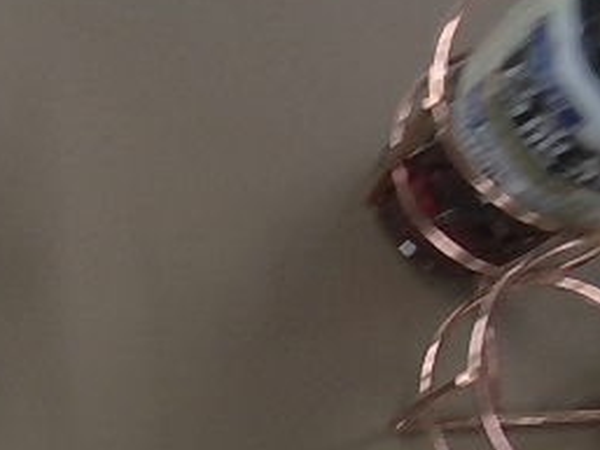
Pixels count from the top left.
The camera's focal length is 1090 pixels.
How far off is point 82,245 from point 561,411?
Options: 83 mm | 54 mm | 127 mm | 194 mm
=> 194 mm
How far off is point 206,15 from point 594,381?
Options: 215 mm | 328 mm
=> 215 mm
How far off is point 262,371 from point 556,190?
Options: 79 mm | 136 mm
=> 136 mm
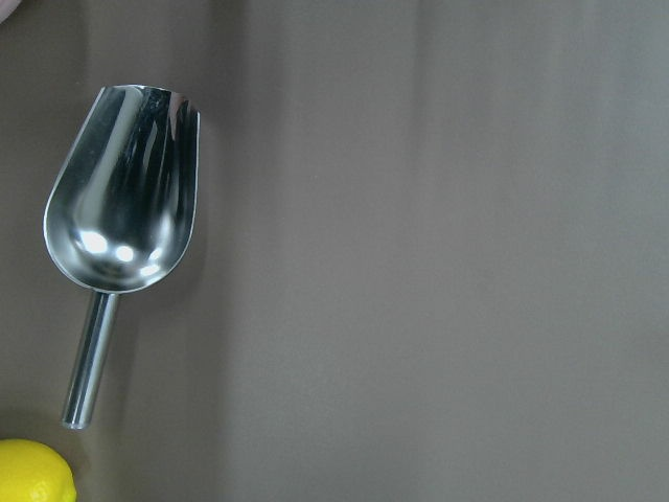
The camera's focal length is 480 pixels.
How far off is point 555,344 from point 162,256?
Options: 651 mm | 302 mm
=> 302 mm
How far off is point 474,86 from point 325,314?
Options: 117 mm | 202 mm
=> 202 mm
How far off is point 594,175 from point 221,40?
Options: 146 mm | 586 mm | 73 mm | 293 mm
=> 293 mm
